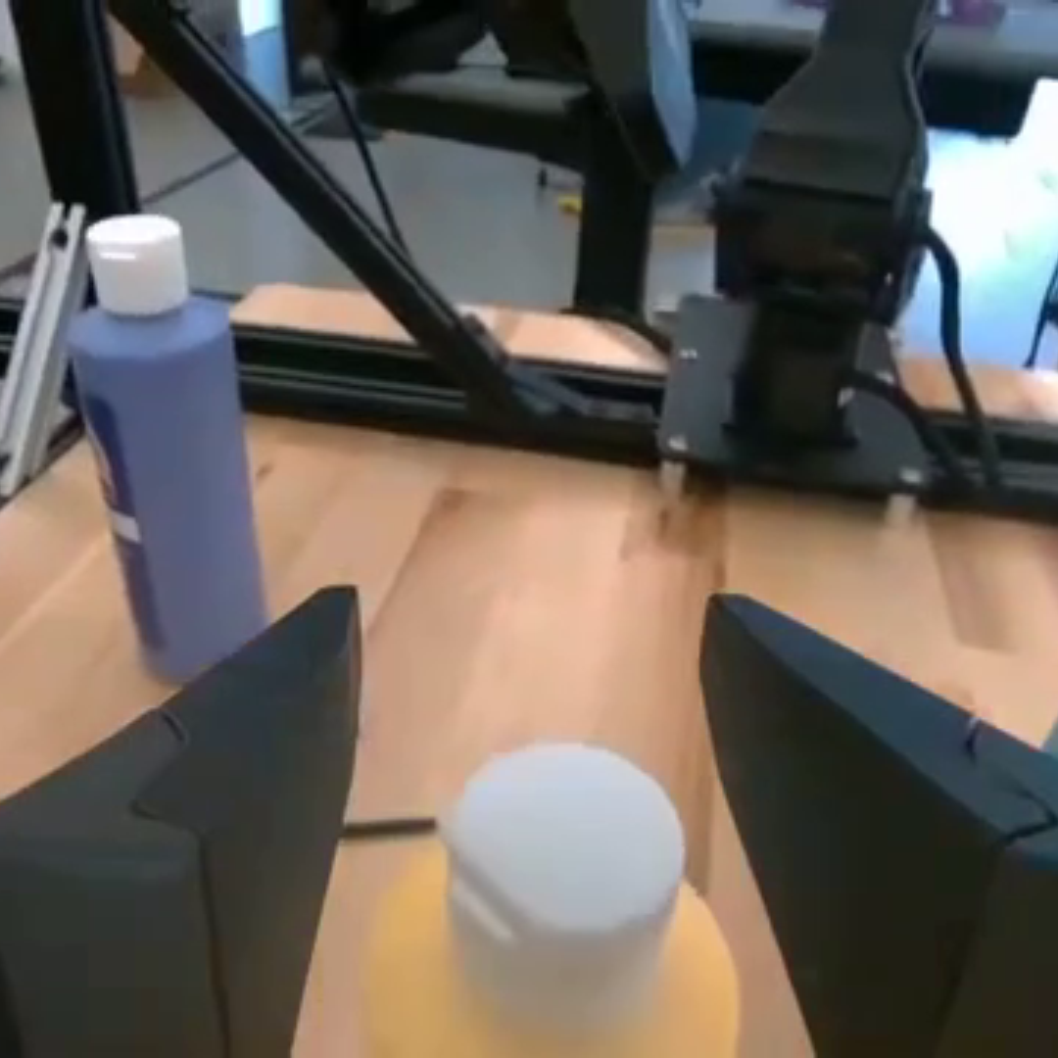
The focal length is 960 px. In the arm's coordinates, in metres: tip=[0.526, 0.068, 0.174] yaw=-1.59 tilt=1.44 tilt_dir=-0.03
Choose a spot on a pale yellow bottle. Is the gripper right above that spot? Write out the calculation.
Pale yellow bottle: pixel (545, 956)
Going straight down, the gripper lands at: (542, 768)
Error right in the image ≈ -0.001 m
Error up in the image ≈ -0.020 m
Image right, in the arm's axes = (cos(yaw), sin(yaw)) = (cos(-1.59), sin(-1.59)) = (-0.019, -1.000)
Image up, in the arm's axes = (-sin(yaw), cos(yaw)) = (1.000, -0.019)
Move = error right · image right + error up · image up = -0.001 · (-0.019, -1.000) + (-0.020) · (1.000, -0.019) = (-0.020, 0.001) m
Target = tip + move = (0.526, 0.068) + (-0.020, 0.001) = (0.506, 0.069) m
Length of the move = √((-0.020)² + 0.001²) = 0.02002 m
Lined up (within 0.02 m)? 0.02002 ≥ 0.02, so no
